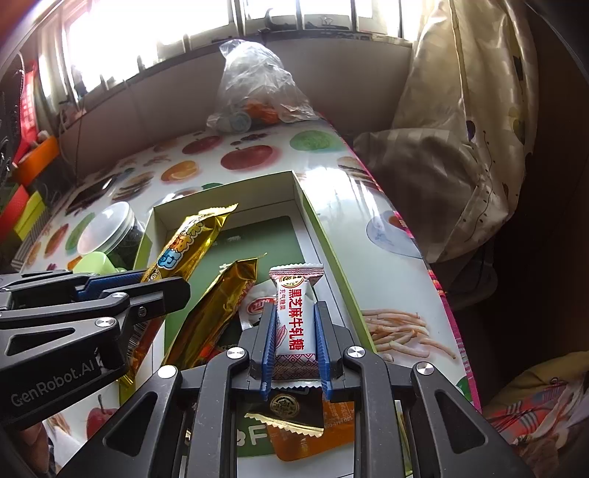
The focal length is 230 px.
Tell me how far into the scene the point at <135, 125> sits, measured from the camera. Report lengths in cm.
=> 44 cm.
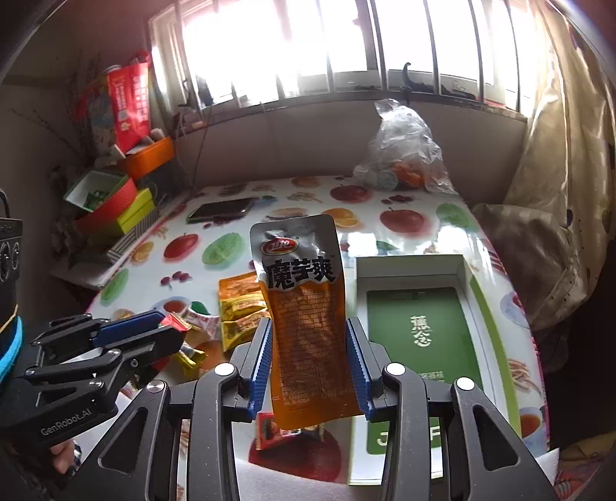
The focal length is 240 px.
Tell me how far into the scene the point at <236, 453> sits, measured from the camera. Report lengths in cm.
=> 16 cm.
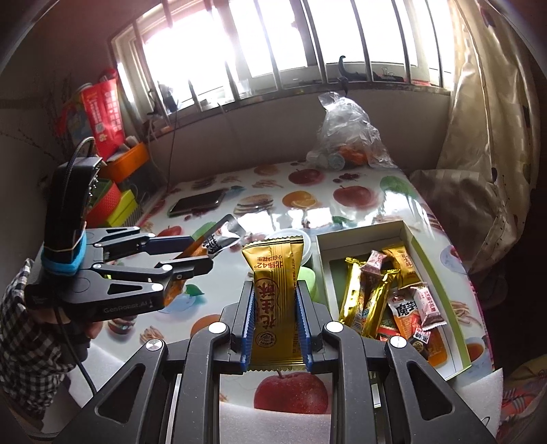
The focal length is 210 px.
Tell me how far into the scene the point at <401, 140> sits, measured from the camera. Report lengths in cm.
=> 54 cm.
